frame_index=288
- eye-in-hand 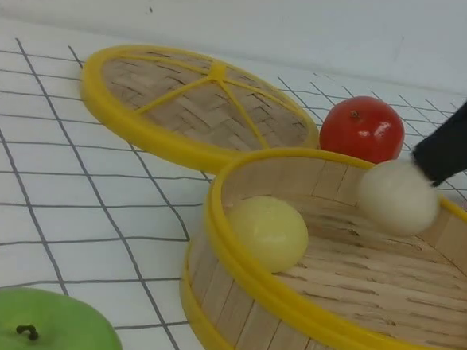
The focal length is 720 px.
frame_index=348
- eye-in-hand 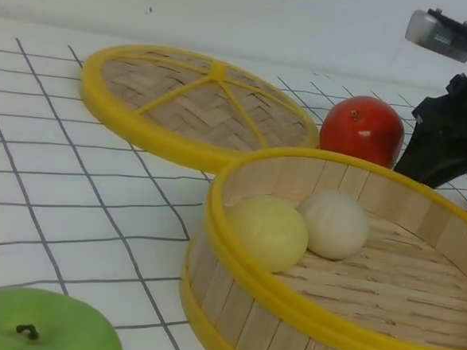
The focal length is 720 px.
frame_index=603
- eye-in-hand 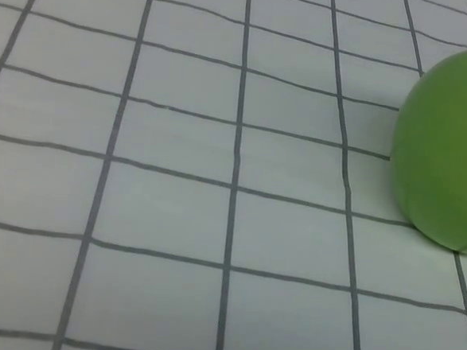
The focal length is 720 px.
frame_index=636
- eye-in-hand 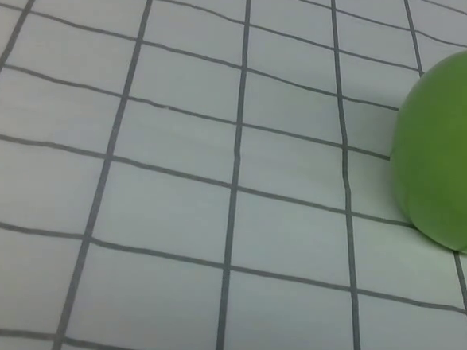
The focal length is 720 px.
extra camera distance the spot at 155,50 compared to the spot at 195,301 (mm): 89
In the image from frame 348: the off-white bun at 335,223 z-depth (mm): 467
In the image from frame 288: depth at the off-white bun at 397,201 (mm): 472
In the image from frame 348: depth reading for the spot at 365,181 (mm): 542
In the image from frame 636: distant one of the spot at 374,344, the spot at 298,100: spot at 298,100
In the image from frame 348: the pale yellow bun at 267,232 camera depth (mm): 424
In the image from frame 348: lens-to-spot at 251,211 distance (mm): 432
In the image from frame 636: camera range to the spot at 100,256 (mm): 240
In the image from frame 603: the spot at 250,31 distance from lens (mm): 356
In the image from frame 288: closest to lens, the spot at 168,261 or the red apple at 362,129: spot at 168,261
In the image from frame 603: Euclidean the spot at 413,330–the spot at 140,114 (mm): 135
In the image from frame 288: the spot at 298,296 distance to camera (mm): 360
